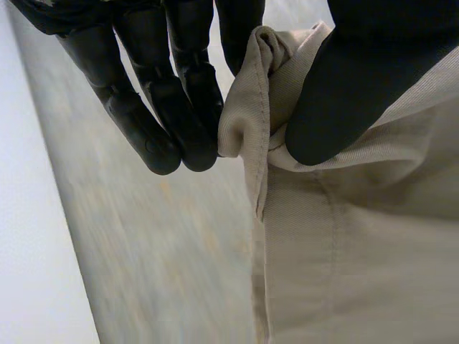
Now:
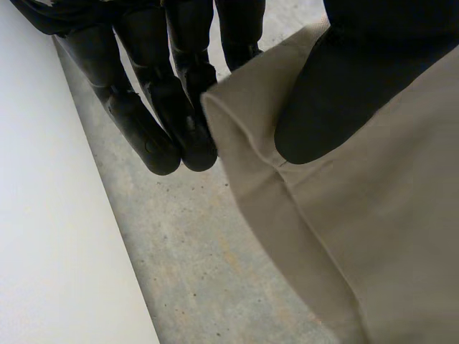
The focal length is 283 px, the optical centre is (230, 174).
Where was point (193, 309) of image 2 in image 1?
[117, 230]
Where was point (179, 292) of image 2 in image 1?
[104, 213]
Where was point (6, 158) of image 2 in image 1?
out of view
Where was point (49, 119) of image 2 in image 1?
out of view
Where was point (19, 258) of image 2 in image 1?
out of view
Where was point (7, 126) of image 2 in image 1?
out of view
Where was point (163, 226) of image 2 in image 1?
[96, 147]
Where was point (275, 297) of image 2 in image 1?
[199, 220]
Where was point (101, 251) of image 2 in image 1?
[18, 161]
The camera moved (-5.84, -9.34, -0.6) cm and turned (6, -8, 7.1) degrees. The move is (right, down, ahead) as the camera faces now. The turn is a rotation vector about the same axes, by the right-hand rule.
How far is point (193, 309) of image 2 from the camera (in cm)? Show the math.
Same point in image 1: (117, 230)
Lens distortion: small
Without the rotation = (117, 230) rotated by (-6, 8, -7.1) degrees = (167, 269)
Disparity in y = 269 − 309 = -40 px
Pixels from centre = 269 − 174 = 95 px
Depth = (focal length × move down − pixels from centre × move ahead) ÷ disparity = (283 × (-9.34) − 95 × (-0.6)) ÷ (-40) = (-2643.22 − (-57)) ÷ (-40) = -2586.22 ÷ (-40) = 64.7 cm
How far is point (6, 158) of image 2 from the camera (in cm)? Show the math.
Same point in image 1: out of view, so can't triangulate
Depth by eye ≈ 52.7 cm
